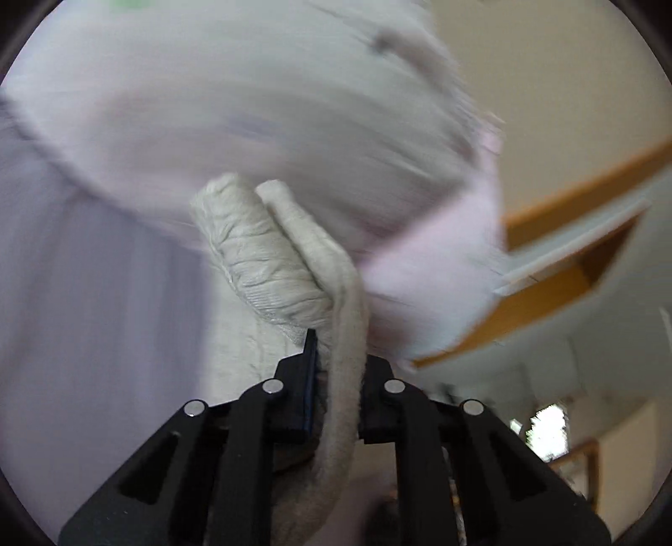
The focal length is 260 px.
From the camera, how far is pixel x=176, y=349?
around 184 mm
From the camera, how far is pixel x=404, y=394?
around 73 mm
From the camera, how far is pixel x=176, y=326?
around 194 mm
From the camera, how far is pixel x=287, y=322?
around 109 mm
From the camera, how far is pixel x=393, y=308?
around 444 mm
